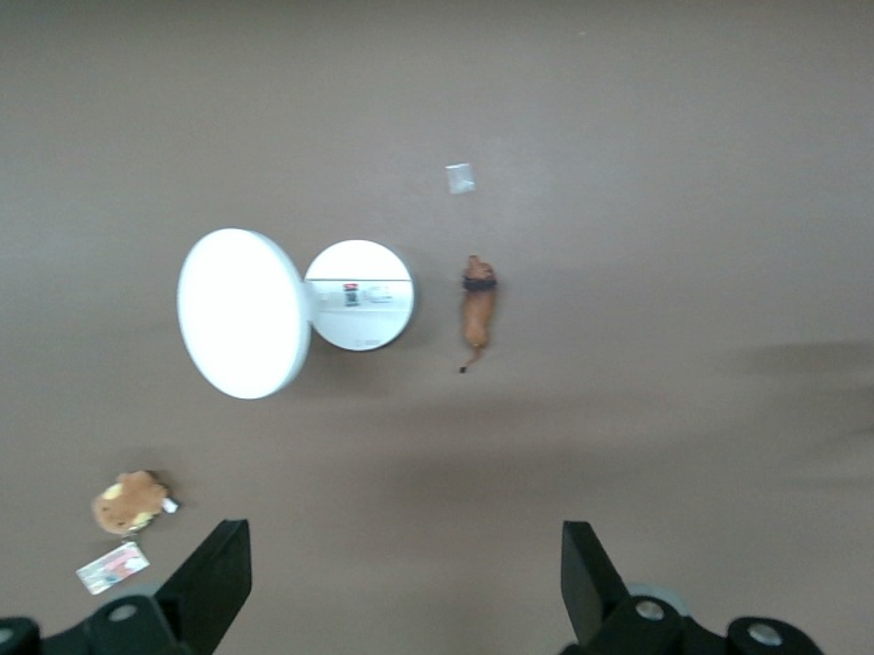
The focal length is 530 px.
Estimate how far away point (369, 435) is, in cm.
61.0
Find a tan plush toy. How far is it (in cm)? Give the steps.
Pixel: (126, 508)
Endpoints: (118, 477), (144, 525)
Apparent size = sqrt((144 - 118)^2 + (525 - 477)^2) = 55 px
Physical size: about 6.4 cm
Depth = focal length * physical size / apparent size = 530 * 6.4 / 55 = 61.7 cm
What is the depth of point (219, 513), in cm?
63.7
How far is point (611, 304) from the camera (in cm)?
57.1
